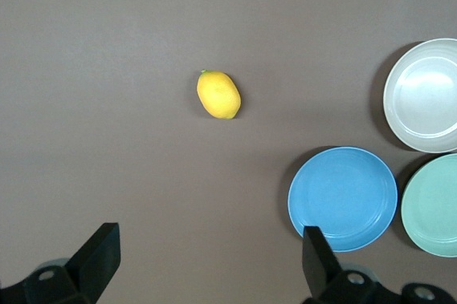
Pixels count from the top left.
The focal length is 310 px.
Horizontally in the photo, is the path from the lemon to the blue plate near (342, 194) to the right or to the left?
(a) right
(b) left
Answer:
(a) right
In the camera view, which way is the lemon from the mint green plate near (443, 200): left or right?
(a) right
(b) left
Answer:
(b) left
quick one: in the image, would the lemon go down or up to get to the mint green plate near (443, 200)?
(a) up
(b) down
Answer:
(b) down
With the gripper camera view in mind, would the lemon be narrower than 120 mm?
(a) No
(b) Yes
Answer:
(b) Yes
